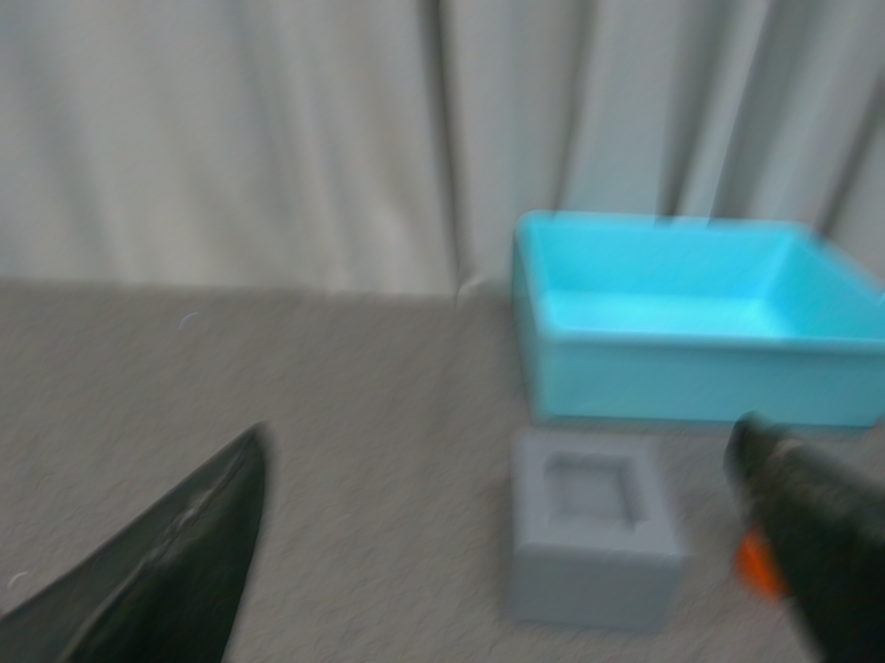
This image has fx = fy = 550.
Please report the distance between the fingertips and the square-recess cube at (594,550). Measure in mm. Looks like 226 mm.
